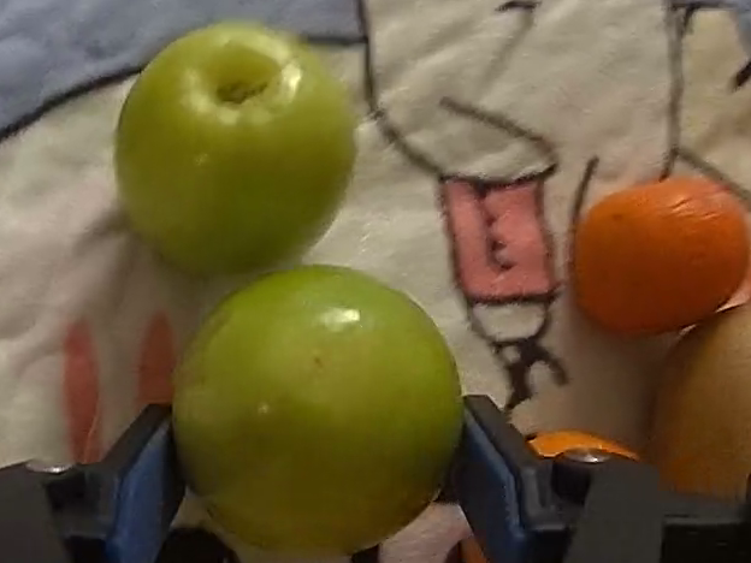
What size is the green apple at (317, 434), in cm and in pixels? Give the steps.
Real size: about 4.3 cm
Edges: (317, 266), (317, 552)
Apparent size = 552 - 266 = 286 px
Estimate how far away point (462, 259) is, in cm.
19.5
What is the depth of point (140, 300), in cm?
17.4
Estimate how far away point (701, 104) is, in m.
0.224
